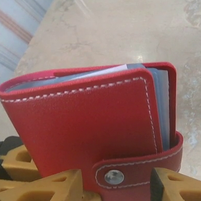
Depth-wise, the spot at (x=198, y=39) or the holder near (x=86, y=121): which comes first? That would be the holder near (x=86, y=121).
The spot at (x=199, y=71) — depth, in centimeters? Roughly 33.1 centimeters from the viewpoint.
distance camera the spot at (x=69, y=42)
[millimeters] 546 millimeters from the camera.
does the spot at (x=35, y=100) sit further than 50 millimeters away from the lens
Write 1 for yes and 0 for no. 1
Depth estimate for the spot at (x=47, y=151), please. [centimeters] 10.1 centimeters.
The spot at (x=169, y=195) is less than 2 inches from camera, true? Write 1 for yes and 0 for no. 0
